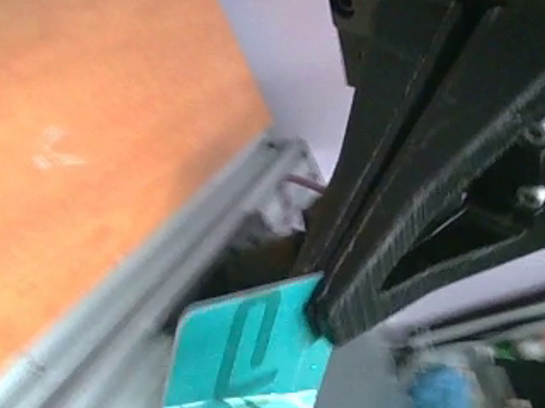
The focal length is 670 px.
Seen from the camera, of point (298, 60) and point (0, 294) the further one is point (298, 60).
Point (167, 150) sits 502 mm from the camera.
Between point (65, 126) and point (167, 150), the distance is 111 mm.
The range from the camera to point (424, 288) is 153 mm.
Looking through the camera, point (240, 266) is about 499 mm away.
